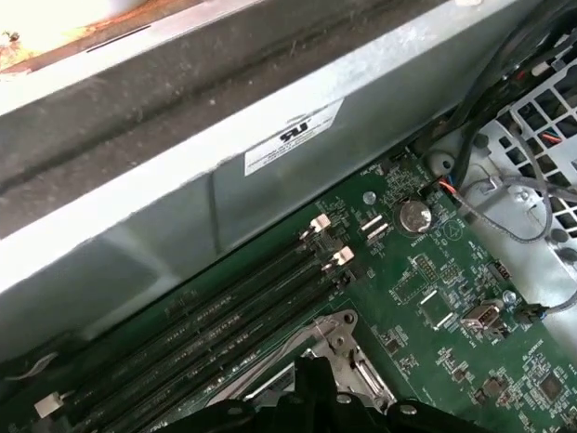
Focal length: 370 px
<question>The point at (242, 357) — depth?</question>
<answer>It's roughly 0.179 m from the lens.</answer>
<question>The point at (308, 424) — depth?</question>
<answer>It's roughly 0.091 m from the lens.</answer>
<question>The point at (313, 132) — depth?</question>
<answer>It's roughly 0.104 m from the lens.</answer>
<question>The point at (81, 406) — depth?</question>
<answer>It's roughly 0.160 m from the lens.</answer>
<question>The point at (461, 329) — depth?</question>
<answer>It's roughly 0.204 m from the lens.</answer>
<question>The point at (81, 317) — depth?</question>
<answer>It's roughly 0.145 m from the lens.</answer>
